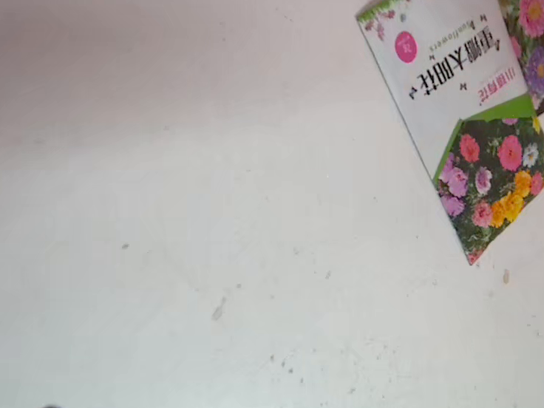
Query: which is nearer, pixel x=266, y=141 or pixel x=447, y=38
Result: Pixel x=266, y=141
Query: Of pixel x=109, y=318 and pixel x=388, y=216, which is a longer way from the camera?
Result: Pixel x=388, y=216
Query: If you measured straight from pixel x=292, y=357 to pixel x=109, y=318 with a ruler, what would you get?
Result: Roughly 8.2cm
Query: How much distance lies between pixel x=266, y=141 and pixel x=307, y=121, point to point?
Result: Roughly 2.4cm
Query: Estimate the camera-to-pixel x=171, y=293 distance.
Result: Roughly 20.2cm
